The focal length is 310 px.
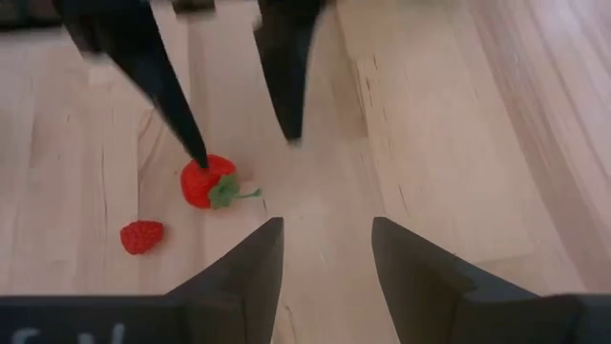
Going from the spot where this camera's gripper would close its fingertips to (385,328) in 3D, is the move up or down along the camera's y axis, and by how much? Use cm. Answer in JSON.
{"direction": "down", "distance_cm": 8.2}

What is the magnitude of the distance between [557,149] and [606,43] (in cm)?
11.1

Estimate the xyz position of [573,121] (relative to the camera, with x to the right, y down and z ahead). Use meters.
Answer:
(0.209, -0.041, 0.237)

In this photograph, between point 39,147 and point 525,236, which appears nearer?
point 525,236

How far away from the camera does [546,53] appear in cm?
25.5

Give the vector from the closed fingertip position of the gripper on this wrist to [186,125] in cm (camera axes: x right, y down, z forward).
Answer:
(-6.3, -4.0, 3.0)

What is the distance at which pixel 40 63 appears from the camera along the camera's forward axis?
0.928ft

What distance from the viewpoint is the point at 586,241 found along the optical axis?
21.1 centimetres

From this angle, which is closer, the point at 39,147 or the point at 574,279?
the point at 574,279

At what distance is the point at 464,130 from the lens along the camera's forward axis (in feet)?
0.784

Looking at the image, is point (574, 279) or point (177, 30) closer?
point (574, 279)

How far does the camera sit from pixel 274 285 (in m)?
0.086

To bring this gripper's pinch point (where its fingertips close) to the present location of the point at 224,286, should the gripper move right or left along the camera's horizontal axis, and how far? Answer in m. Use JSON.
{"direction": "left", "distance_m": 0.026}

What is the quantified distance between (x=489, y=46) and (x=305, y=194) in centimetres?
20.1

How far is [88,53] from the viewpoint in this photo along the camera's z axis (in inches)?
5.55

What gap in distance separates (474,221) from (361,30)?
18.3 centimetres

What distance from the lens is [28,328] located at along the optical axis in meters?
0.035

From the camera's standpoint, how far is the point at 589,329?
0.036 metres

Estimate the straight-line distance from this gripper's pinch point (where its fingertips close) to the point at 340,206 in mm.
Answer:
118

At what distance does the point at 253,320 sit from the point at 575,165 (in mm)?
269

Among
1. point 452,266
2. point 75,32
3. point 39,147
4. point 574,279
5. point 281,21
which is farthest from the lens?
point 39,147

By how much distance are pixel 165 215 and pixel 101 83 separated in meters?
0.140

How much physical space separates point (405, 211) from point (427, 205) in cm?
1.7

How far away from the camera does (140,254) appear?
22.4cm

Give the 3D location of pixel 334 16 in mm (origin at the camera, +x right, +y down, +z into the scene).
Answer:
(29, -142, 278)

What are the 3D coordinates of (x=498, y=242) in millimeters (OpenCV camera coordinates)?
(136, 47, 213)

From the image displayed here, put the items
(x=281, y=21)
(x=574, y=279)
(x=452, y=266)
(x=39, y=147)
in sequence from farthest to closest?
(x=39, y=147), (x=574, y=279), (x=281, y=21), (x=452, y=266)
